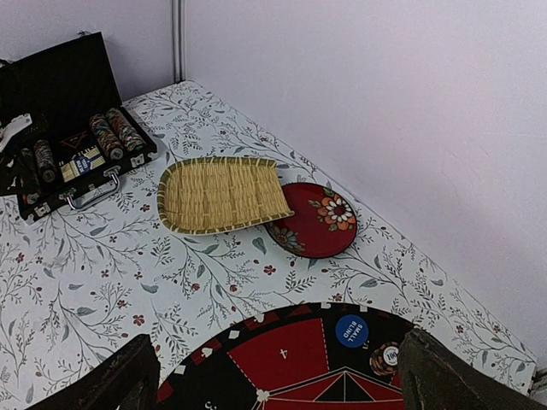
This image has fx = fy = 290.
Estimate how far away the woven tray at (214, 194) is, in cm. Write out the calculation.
Real size ≈ 20.6 cm
Opposite edges: (157, 203), (278, 183)
Size in pixels = √((278 − 157)² + (203 − 183)²) = 123 px
Distance = focal length × real size ÷ size in pixels = 290 × 20.6 ÷ 123 = 48.6 cm
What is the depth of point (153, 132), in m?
0.603
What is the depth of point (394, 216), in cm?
49.1
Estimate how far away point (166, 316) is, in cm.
34.9
